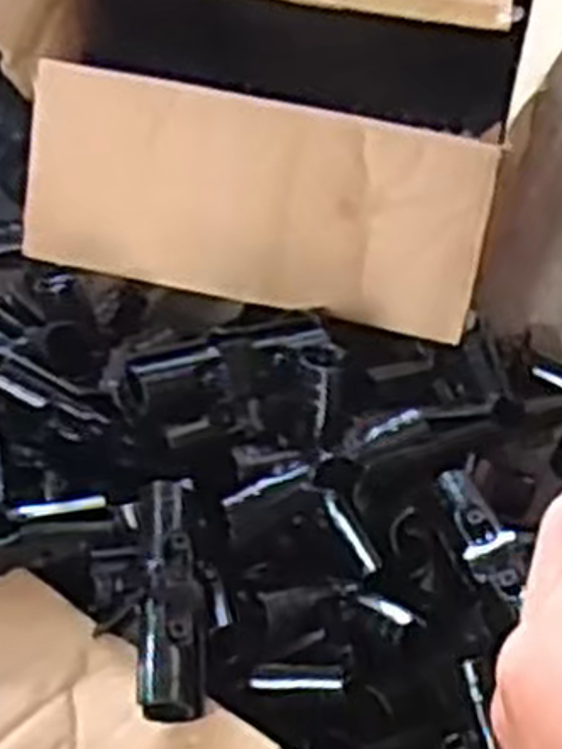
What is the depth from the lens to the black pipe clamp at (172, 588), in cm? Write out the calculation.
Edges: (172, 482), (172, 725)
Physical size across the view: about 13.0 cm
Size in pixels = 725 - 482 = 243 px
Focal length: about 1260 px
Distance = focal length * physical size / size in pixels = 1260 * 13.0 / 243 = 67.4 cm
